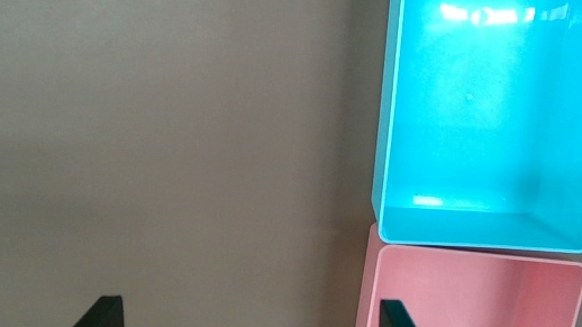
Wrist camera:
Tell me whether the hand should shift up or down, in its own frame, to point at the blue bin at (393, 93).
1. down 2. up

2.

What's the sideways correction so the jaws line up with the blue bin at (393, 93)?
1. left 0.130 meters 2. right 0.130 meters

2.

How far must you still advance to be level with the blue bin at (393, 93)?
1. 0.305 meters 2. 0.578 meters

1.

